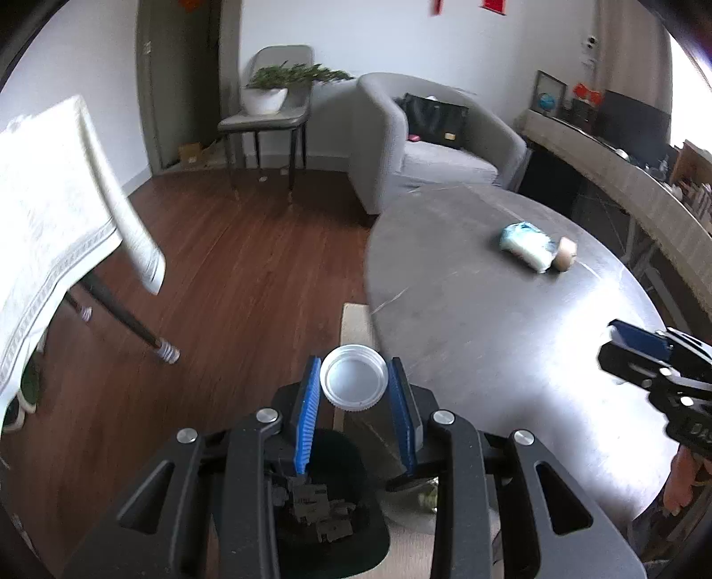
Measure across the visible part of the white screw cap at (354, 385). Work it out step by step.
Real span: about 3.1 cm
Endpoints: (354, 344), (354, 411)
Span in the image = 411 - 344 = 67 px
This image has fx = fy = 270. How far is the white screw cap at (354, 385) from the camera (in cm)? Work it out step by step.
Depth = focal length * real span / span in the image = 270 * 3.1 / 67 = 12.5 cm
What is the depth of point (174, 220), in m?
1.154
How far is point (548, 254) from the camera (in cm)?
23.8
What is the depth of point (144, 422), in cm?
52.2
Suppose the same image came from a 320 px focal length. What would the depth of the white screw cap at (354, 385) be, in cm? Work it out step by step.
Depth = focal length * real span / span in the image = 320 * 3.1 / 67 = 14.8 cm
